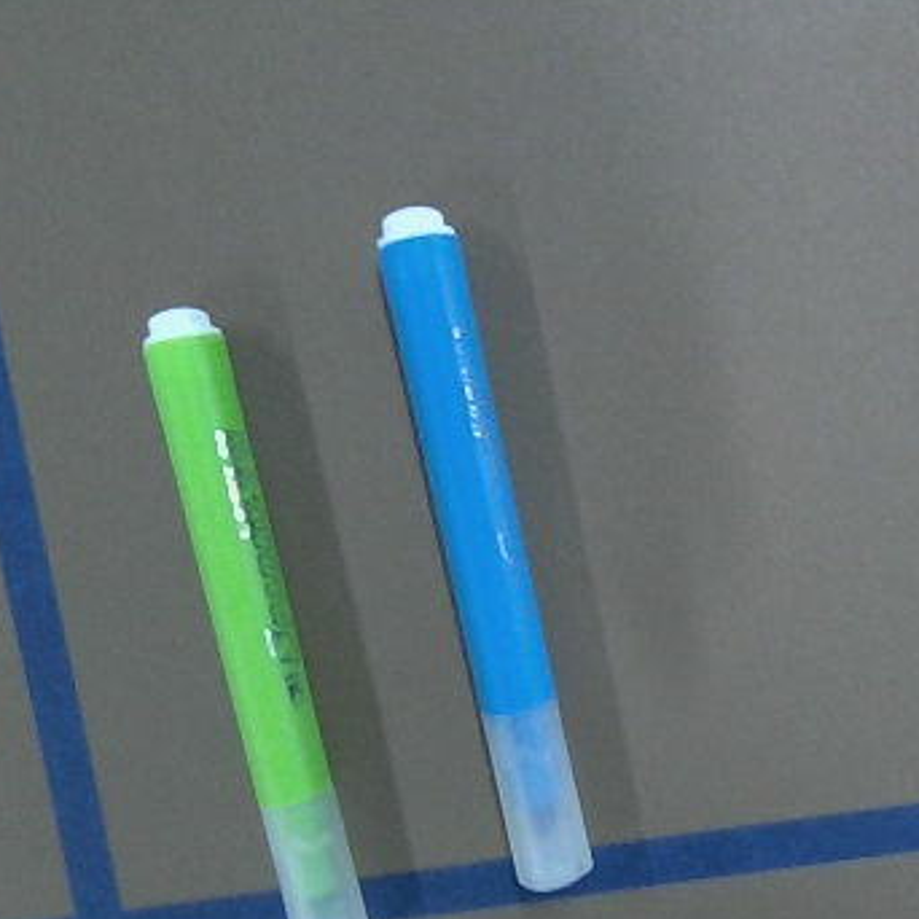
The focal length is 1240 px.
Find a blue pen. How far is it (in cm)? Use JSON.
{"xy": [485, 549], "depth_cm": 24.0}
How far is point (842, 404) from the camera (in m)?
0.249
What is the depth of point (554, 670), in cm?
25.6
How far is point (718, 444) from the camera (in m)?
0.251
